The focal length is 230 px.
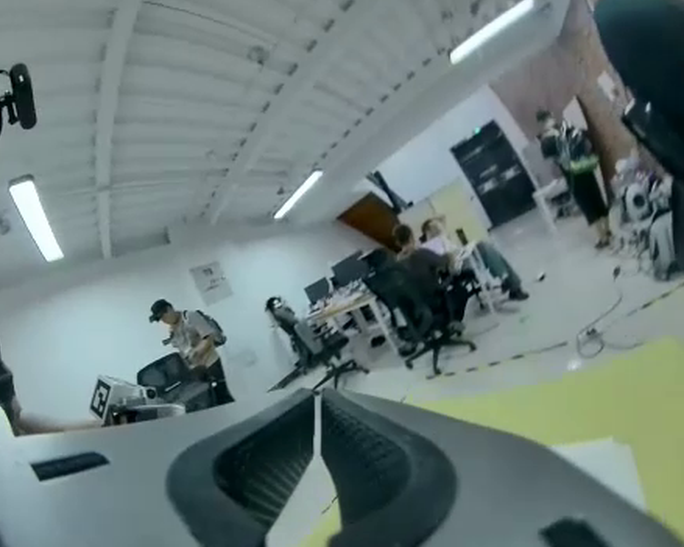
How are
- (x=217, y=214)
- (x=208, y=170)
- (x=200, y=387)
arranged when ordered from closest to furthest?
(x=200, y=387) → (x=208, y=170) → (x=217, y=214)

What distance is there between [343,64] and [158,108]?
179.5 centimetres

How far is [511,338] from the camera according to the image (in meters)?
1.70

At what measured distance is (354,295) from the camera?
3049 mm

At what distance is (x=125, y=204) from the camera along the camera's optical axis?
1995 millimetres

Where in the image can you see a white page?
(592, 465)

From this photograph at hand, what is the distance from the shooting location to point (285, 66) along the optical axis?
5.448 feet

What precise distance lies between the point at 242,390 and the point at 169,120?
127.80 inches

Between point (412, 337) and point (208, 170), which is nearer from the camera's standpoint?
point (412, 337)

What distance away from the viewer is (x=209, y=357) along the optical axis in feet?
6.71

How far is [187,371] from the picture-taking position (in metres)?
1.17

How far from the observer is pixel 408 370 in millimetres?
2154

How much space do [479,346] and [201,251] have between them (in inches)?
145.27

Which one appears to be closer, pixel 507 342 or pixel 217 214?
pixel 507 342

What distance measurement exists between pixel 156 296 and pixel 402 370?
313.3 centimetres

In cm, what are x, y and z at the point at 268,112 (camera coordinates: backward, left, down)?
(-203.4, 70.2, -162.5)

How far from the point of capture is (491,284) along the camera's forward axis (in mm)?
2357

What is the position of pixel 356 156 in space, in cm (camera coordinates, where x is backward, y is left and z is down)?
(-386.5, -26.9, -202.3)
